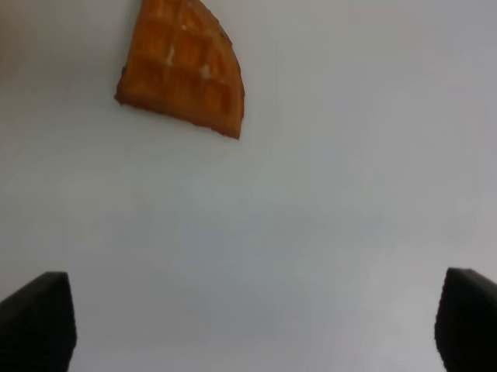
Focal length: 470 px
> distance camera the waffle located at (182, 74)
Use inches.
11.6 inches
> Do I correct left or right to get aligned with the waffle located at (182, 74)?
left
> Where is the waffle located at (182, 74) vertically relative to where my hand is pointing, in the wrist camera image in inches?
up by 1.0 inches
